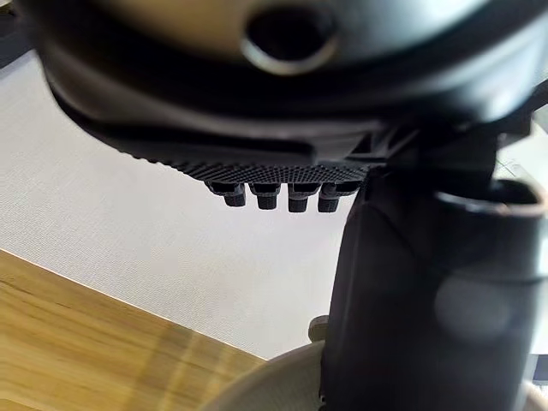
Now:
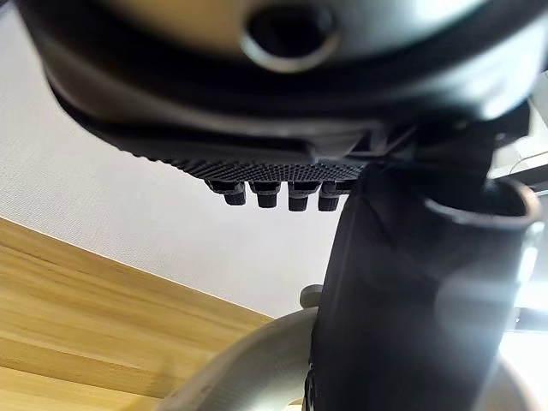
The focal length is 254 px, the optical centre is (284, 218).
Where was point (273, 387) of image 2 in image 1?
out of view
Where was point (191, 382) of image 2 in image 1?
out of view
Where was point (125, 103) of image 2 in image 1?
on the gripper
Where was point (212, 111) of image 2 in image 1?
on the gripper
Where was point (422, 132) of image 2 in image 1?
on the gripper
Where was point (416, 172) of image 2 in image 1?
on the gripper
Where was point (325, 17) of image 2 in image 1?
on the gripper
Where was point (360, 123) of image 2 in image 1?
on the gripper
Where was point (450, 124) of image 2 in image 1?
on the gripper
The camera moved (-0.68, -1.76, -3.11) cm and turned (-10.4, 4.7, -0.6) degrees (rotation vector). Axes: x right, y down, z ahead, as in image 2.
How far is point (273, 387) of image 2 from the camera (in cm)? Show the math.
Same point in image 1: out of view, so can't triangulate
Depth by eye ≈ 7.0 cm
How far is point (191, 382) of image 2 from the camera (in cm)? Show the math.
Same point in image 1: out of view, so can't triangulate
Depth by eye ≈ 7.3 cm
